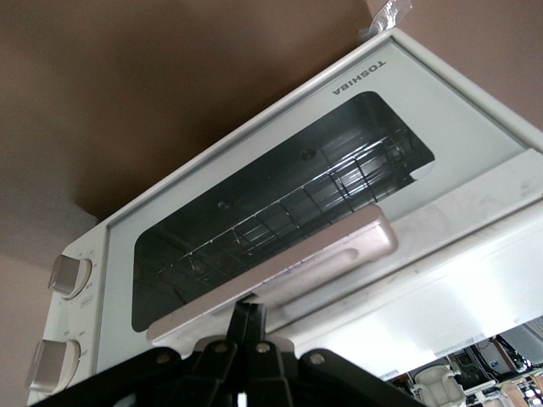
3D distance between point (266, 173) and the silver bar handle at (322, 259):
0.11 metres
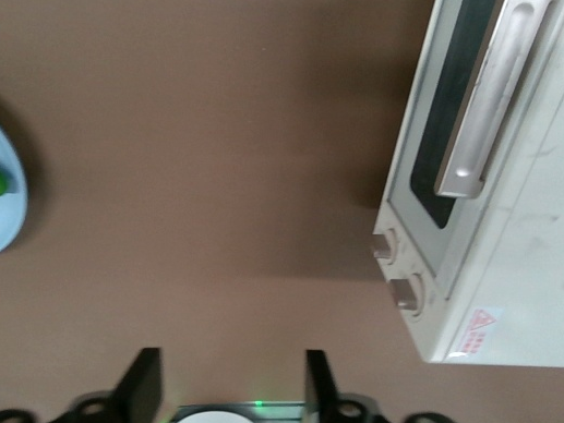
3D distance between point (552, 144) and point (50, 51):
0.41 metres
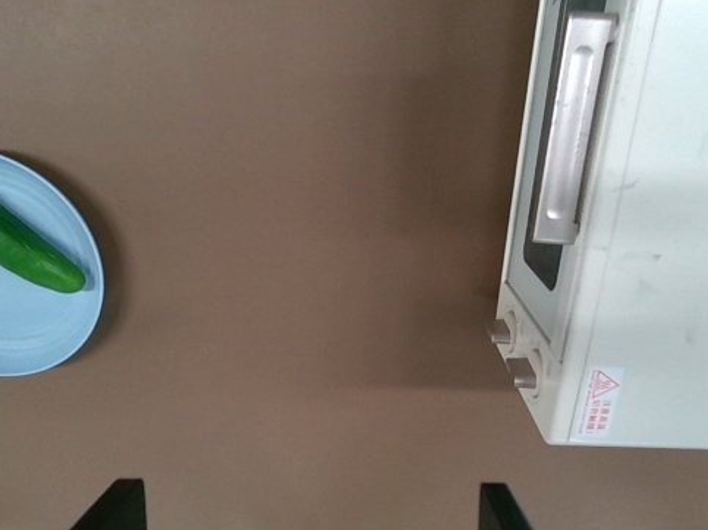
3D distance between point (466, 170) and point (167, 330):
0.34 metres
